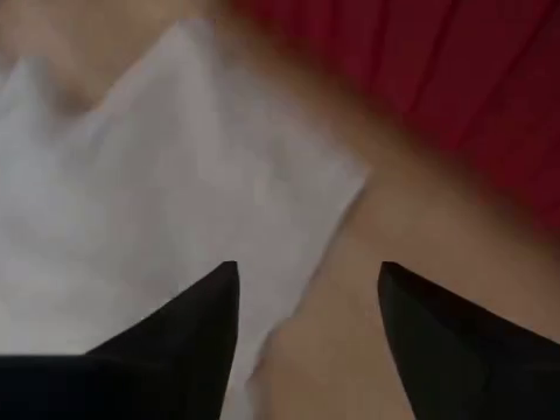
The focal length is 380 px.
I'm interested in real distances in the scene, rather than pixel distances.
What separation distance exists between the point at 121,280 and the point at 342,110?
0.207 m

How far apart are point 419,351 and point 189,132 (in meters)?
0.260

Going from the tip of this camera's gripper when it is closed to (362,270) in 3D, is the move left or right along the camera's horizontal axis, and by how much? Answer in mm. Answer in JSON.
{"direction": "right", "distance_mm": 46}

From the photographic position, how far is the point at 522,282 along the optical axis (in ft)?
0.774

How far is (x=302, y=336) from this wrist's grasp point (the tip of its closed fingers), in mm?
143

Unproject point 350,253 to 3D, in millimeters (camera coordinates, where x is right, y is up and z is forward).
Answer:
(47, -29, 254)

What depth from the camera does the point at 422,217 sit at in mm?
258

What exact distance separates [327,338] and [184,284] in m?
0.102

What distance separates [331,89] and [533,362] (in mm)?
272

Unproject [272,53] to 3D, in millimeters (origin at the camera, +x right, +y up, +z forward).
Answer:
(-7, 134, 321)

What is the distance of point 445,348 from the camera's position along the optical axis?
7.2cm

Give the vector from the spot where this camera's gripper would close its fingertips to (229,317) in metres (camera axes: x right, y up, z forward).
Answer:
(-0.020, -0.006, -0.021)

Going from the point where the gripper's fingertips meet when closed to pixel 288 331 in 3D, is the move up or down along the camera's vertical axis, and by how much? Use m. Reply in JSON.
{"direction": "down", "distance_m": 0.059}

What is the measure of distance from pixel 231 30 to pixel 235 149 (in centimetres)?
12.1

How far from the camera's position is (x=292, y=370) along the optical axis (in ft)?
0.763

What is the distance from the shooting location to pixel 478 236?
0.249m

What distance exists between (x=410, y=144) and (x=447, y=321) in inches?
8.88

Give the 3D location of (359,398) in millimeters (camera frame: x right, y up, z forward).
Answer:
(47, -112, 223)

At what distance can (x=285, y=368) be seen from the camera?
0.234 meters

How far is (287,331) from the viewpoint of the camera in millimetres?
241

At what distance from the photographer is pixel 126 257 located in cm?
27.0

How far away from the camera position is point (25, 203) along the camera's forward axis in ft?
0.966
